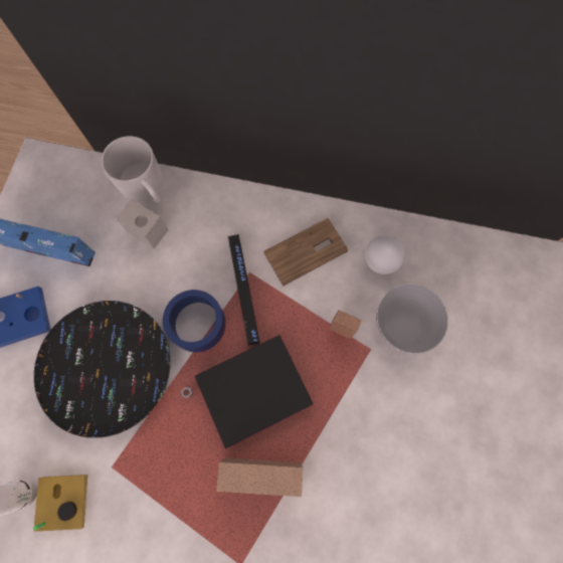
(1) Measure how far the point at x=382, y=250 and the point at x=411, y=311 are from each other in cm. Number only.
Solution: 12
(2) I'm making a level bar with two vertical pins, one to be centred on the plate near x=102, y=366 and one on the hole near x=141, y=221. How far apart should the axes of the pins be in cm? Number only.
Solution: 25
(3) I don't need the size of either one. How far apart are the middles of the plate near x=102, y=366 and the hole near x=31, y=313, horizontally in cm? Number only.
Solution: 16
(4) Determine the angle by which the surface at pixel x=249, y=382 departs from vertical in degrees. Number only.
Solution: 90
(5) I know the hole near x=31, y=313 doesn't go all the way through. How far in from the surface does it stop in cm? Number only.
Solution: 1
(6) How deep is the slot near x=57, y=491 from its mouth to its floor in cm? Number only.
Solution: 1
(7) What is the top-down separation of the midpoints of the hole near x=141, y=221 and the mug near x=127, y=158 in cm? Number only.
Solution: 11
